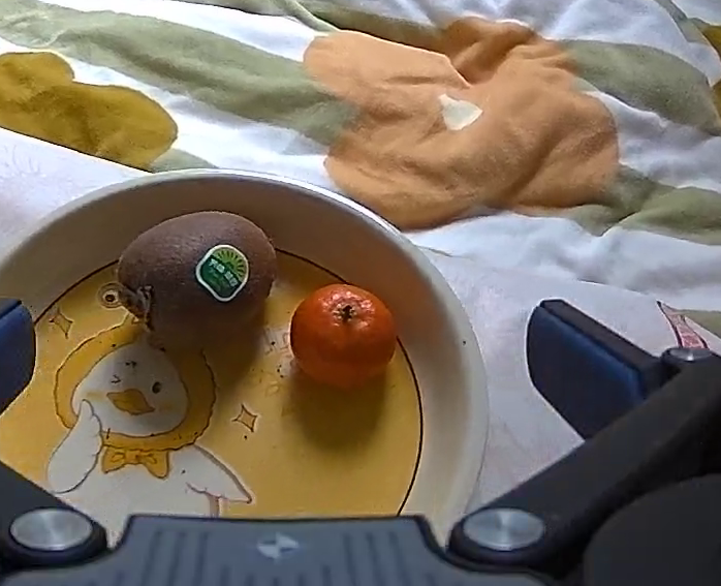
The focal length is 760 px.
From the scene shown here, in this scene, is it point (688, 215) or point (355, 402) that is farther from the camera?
point (688, 215)

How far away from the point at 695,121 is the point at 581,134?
0.12m

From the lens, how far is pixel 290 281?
31.9cm

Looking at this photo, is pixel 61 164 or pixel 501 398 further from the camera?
pixel 61 164

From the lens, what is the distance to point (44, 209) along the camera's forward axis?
1.117ft

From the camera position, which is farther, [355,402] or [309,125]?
[309,125]

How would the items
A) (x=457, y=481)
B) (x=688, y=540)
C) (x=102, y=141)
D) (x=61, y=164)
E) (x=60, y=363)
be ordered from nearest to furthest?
(x=688, y=540) < (x=457, y=481) < (x=60, y=363) < (x=61, y=164) < (x=102, y=141)

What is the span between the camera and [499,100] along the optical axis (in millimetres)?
637

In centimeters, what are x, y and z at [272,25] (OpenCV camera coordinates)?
(-8.0, -24.4, 67.3)

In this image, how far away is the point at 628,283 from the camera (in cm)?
55.2

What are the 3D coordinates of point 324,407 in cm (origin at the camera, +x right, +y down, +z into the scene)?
(-1.3, 4.4, 29.1)

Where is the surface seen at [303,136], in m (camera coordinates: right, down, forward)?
(-0.046, -0.125, 0.611)

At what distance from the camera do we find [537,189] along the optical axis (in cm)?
60.5

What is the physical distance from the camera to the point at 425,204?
23.17 inches

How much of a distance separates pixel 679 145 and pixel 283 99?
343 millimetres

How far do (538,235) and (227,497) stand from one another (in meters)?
0.38

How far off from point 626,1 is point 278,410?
58.3cm

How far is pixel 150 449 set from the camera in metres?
0.28

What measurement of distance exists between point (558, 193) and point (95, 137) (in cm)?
38.2

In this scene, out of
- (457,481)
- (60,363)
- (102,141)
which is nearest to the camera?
(457,481)

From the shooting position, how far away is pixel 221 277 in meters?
0.28

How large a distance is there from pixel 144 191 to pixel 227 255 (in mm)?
56

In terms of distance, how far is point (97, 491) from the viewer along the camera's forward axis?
0.26m
